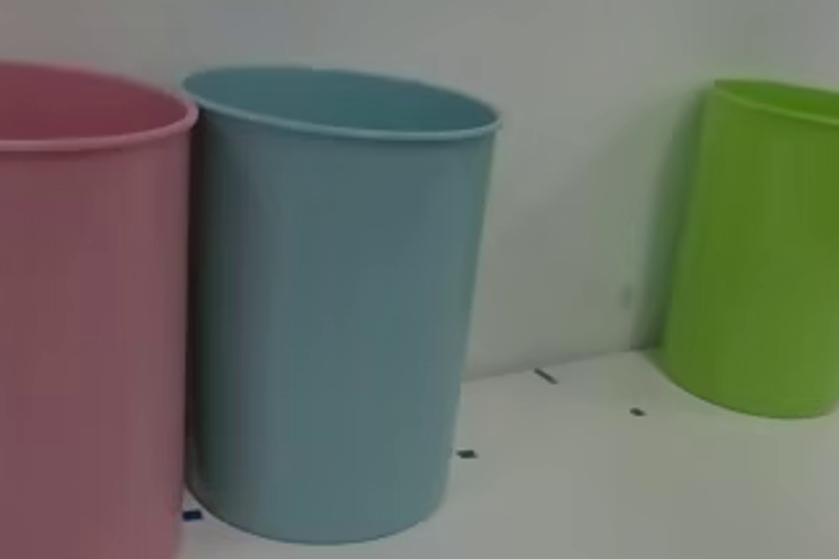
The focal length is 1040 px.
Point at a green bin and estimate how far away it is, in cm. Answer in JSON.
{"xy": [782, 250], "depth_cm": 73.6}
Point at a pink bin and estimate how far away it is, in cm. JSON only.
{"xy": [33, 343], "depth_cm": 40.7}
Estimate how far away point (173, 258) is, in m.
0.455
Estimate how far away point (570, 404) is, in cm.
76.2
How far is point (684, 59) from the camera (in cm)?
76.0
